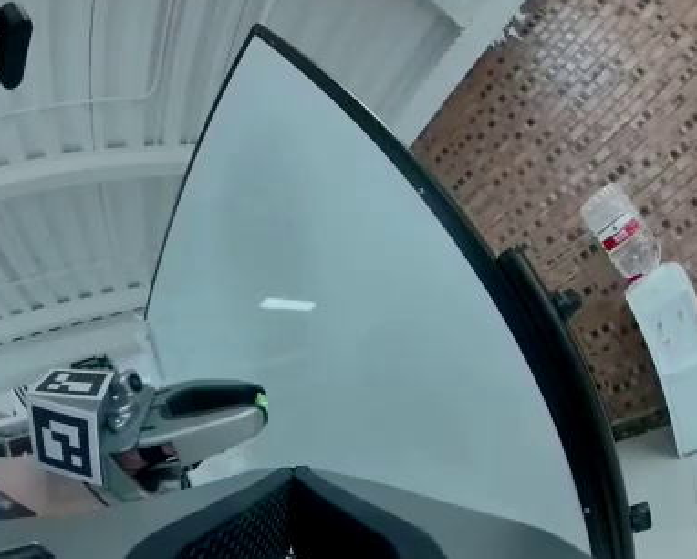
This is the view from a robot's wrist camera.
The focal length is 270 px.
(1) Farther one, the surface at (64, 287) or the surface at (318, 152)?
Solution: surface at (64, 287)
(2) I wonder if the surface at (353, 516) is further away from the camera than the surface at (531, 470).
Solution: no
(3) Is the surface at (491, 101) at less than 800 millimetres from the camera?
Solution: no
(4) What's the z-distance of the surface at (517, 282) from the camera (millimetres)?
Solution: 238
